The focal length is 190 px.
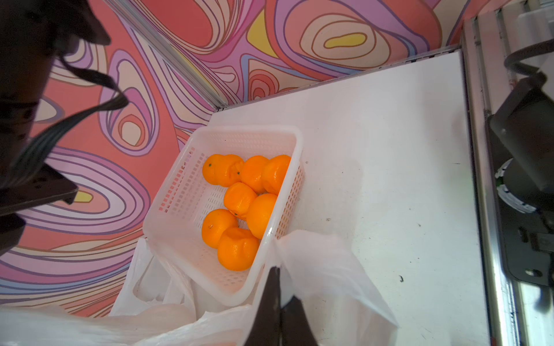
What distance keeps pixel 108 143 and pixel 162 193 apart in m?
0.233

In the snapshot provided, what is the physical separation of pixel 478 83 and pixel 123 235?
860mm

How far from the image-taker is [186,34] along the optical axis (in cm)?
55.2

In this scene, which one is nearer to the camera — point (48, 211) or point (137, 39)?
point (48, 211)

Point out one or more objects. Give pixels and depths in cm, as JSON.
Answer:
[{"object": "oranges", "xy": [239, 203], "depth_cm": 36.5}]

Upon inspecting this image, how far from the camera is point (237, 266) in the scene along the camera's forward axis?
0.317m

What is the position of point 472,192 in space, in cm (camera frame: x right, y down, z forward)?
(25.3, 2.7, 25.2)

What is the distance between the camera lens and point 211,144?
0.523m

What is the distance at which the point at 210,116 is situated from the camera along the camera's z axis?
2.559 ft

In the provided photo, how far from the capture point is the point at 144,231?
0.424 m

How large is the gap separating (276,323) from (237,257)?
0.906ft

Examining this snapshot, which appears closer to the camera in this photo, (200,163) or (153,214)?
(153,214)

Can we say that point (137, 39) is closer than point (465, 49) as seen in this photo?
No

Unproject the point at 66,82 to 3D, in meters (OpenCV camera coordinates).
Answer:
(-0.511, -0.199, 0.467)

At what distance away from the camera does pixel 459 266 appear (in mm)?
229

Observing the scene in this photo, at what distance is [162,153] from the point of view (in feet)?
2.098

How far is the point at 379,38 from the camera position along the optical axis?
16.48 inches

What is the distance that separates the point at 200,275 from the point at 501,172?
0.417 m
